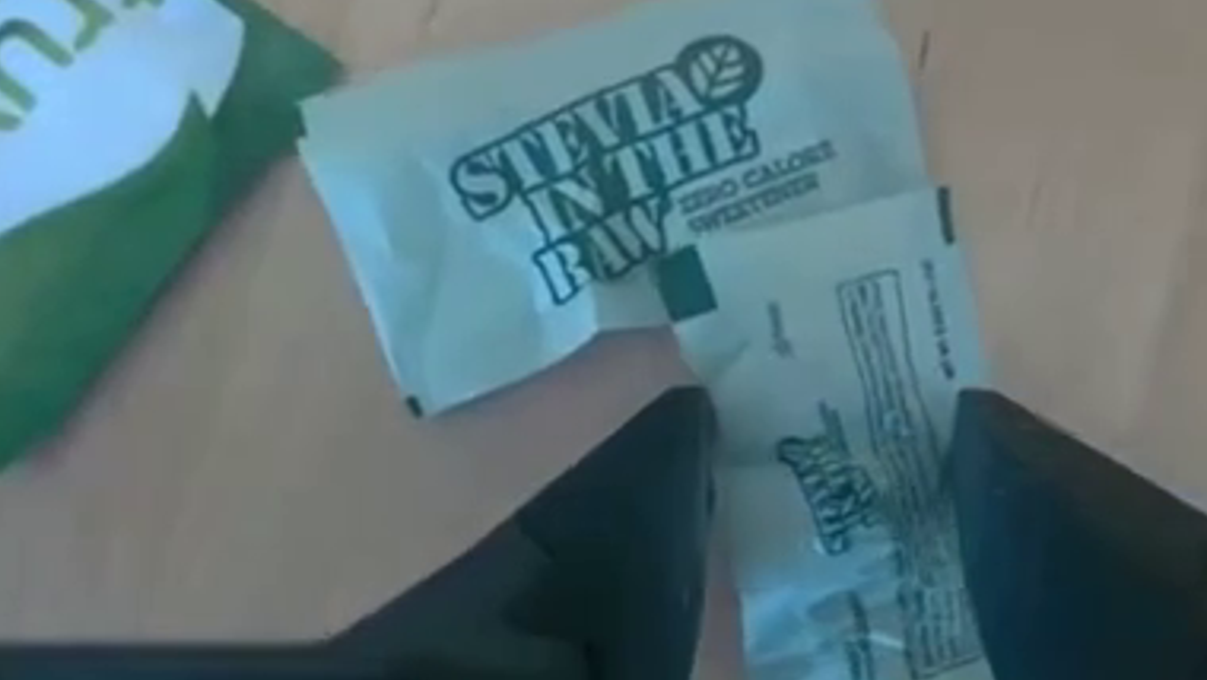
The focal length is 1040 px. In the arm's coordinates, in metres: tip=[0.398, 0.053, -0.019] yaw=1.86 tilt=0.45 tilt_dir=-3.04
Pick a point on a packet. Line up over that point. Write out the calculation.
Packet: at (849, 532)
Going straight down, the gripper lands at: (832, 468)
Error right in the picture: about 0.002 m
Error up in the picture: about -0.007 m
Picture right, in the arm's axes = (cos(yaw), sin(yaw)) = (cos(1.86), sin(1.86)) = (-0.285, 0.958)
Picture up, in the arm's axes = (-sin(yaw), cos(yaw)) = (-0.958, -0.285)
Move = error right * picture right + error up * picture up = 0.002 * (-0.285, 0.958) + (-0.007) * (-0.958, -0.285) = (0.006, 0.004) m
Target = tip + move = (0.398, 0.053) + (0.006, 0.004) = (0.404, 0.057) m
Distance to move = sqrt(0.006^2 + 0.004^2) = 0.007 m
Lined up to begin with (within 0.02 m)? 0.007 < 0.02, so yes
